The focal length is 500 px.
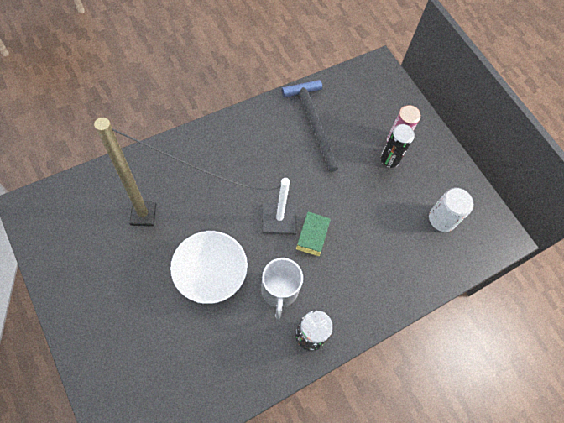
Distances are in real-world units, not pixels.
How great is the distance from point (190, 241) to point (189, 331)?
0.199 m

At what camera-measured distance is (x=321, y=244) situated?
1187 millimetres

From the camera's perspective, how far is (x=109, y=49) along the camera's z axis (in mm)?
2258

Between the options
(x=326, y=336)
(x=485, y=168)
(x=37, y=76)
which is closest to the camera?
(x=326, y=336)

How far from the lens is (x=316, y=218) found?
121.3cm

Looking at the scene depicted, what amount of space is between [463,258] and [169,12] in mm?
1823

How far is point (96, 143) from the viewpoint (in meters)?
2.064

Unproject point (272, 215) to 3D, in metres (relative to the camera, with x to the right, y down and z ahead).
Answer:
(-0.023, 0.009, 1.230)

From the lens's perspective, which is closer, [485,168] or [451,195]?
[451,195]

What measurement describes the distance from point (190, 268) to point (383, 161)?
562mm

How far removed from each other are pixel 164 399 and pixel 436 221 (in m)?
0.747

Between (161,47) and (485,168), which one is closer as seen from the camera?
(485,168)

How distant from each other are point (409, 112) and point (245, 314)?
2.070 ft

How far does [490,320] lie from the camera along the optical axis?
1875 millimetres

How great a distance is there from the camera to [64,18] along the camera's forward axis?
7.571 ft

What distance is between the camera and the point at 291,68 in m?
2.289

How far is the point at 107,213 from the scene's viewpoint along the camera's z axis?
1.219m

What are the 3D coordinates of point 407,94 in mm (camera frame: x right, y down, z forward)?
(359, -334, 1426)

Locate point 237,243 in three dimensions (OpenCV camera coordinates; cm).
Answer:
(-10.1, 7.3, 114.7)

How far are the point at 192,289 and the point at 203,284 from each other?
0.098 ft

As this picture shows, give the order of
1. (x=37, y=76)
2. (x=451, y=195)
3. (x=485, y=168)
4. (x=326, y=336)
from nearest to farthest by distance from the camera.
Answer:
(x=326, y=336)
(x=451, y=195)
(x=485, y=168)
(x=37, y=76)

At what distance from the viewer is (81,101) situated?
2.139 m

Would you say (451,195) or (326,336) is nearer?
(326,336)
